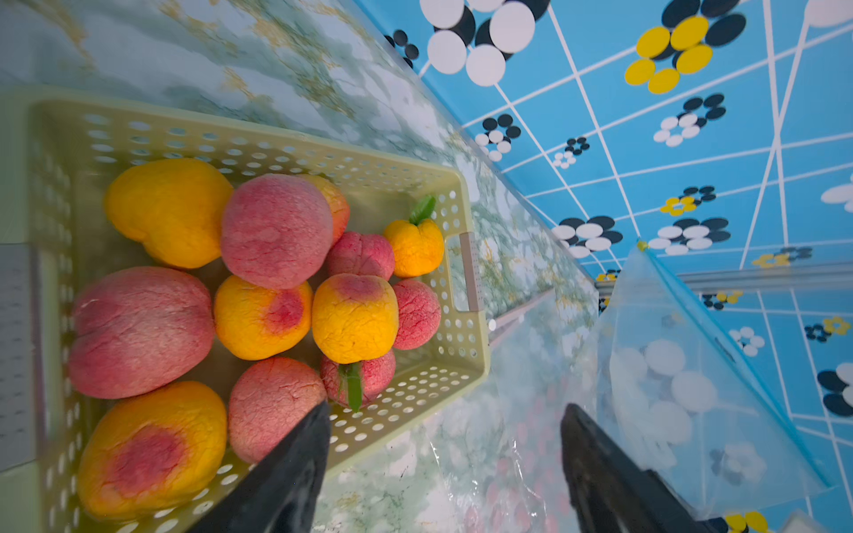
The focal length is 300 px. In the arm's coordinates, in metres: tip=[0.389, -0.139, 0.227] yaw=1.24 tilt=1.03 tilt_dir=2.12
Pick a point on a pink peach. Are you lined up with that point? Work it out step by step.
Pink peach: at (272, 406)
Spot straight below the gripper: (257, 372)
Error right in the picture ~ 0.007 m
Error up in the picture ~ -0.021 m
Picture right, in the arm's axes = (cos(yaw), sin(yaw)) = (cos(1.24), sin(1.24)) = (0.325, 0.946)
Picture up, in the arm's axes = (-sin(yaw), cos(yaw)) = (-0.946, 0.325)
Move = error right * picture right + error up * picture up = 0.007 * (0.325, 0.946) + (-0.021) * (-0.946, 0.325) = (0.022, 0.000) m
New position = tip + move = (0.389, -0.139) + (0.022, 0.000) = (0.411, -0.139) m
Distance to move = sqrt(0.022**2 + 0.000**2) = 0.022 m
Lined up (within 0.02 m)? 0.022 >= 0.02, so no
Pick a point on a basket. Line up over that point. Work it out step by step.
Basket: at (258, 143)
Spot straight below the gripper: (257, 372)
Error right in the picture ~ -0.031 m
Error up in the picture ~ 0.142 m
Picture right, in the arm's axes = (cos(yaw), sin(yaw)) = (cos(1.24), sin(1.24)) = (0.325, 0.946)
Picture up, in the arm's axes = (-sin(yaw), cos(yaw)) = (-0.946, 0.325)
Move = error right * picture right + error up * picture up = -0.031 * (0.325, 0.946) + 0.142 * (-0.946, 0.325) = (-0.144, 0.017) m
New position = tip + move = (0.389, -0.139) + (-0.144, 0.017) = (0.245, -0.122) m
Distance to move = sqrt((-0.144)**2 + 0.017**2) = 0.145 m
Lined up already (within 0.02 m)? 0.145 >= 0.02, so no
